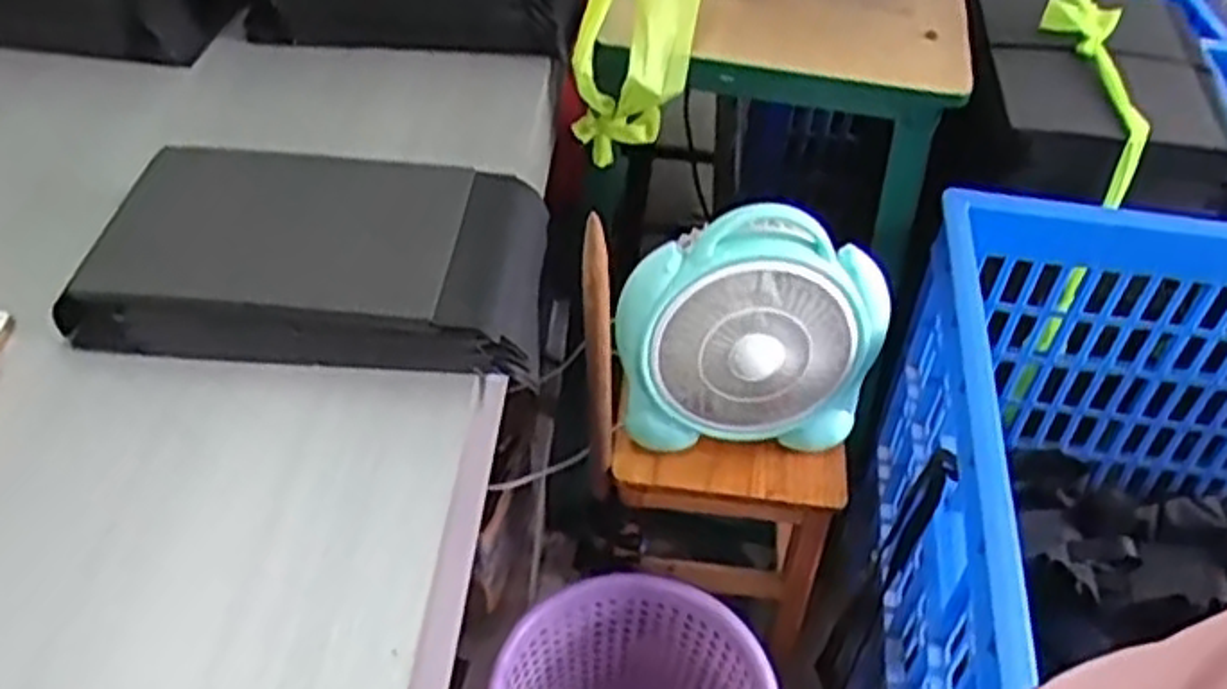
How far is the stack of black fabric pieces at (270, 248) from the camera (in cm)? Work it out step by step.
Edges: (68, 282), (538, 312)
Real size ≈ 30.9 cm
Size in the image = √((538 - 68)² + (312 - 282)²) = 471 px
Focal length ≈ 1010 px
Depth = focal length × real size / size in the image = 1010 × 30.9 / 471 = 66.3 cm
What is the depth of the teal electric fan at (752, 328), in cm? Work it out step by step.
Edges: (614, 327), (888, 327)
Real size ≈ 25.2 cm
Size in the image = 888 - 614 = 274 px
Depth = focal length × real size / size in the image = 1010 × 25.2 / 274 = 92.9 cm
